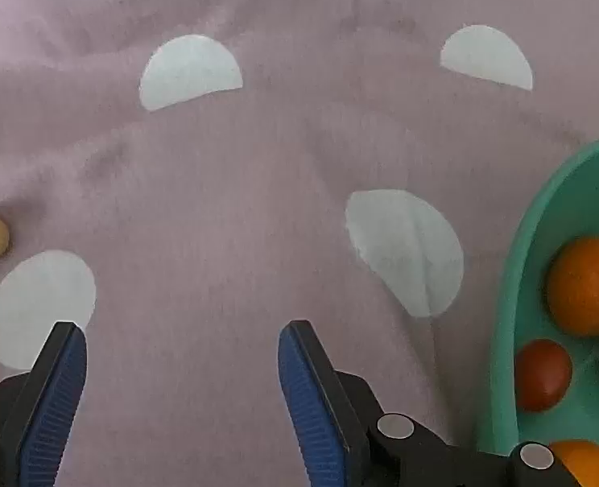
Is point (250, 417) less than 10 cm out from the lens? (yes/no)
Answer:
no
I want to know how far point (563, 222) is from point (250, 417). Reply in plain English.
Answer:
approx 14.6 cm
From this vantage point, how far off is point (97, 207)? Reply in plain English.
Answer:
26.0 cm.
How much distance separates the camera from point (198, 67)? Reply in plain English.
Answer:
That's 30.5 cm.
